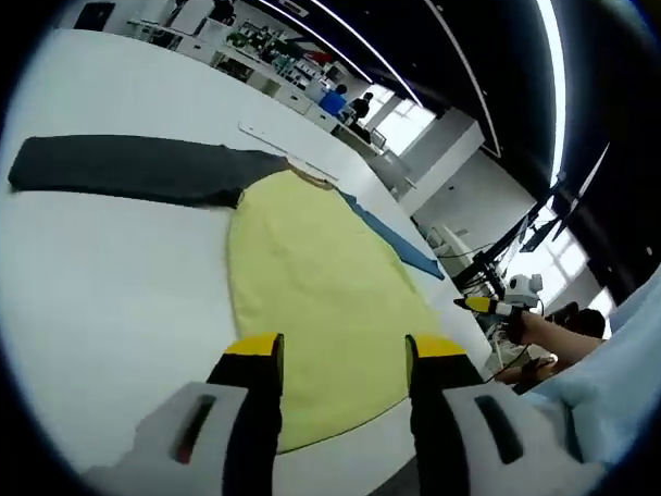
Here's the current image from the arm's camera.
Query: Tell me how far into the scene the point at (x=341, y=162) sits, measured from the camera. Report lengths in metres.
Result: 0.77 m
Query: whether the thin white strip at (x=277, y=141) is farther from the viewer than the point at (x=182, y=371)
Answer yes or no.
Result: yes
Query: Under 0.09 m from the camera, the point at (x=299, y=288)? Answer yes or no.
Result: no
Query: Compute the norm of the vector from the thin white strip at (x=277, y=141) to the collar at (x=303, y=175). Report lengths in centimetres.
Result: 14 cm
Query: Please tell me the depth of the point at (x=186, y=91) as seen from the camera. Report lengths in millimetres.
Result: 344 mm
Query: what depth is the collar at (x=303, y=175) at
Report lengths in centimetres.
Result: 42 cm
